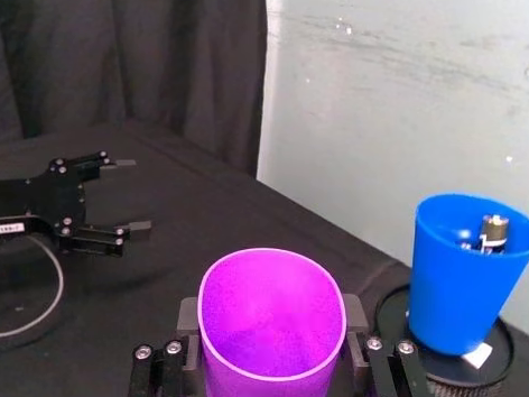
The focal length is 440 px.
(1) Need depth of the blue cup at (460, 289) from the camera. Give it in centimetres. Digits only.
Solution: 23.3
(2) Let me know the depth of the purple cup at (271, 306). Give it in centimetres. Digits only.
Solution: 17.1
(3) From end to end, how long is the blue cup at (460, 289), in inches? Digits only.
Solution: 3.7
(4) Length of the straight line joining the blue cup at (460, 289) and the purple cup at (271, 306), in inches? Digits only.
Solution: 4.8
